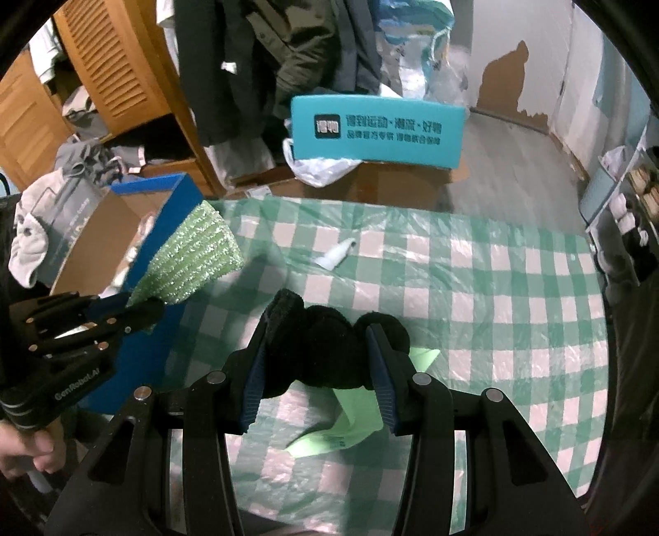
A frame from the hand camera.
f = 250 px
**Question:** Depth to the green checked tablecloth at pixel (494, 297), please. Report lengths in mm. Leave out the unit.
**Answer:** 261

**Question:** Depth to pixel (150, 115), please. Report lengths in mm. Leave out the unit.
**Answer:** 593

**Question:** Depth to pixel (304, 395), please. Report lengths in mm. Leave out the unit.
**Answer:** 245

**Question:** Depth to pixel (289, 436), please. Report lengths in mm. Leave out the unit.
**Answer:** 220

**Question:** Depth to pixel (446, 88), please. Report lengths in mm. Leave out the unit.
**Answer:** 374

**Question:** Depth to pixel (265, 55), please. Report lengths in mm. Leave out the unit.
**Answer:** 421

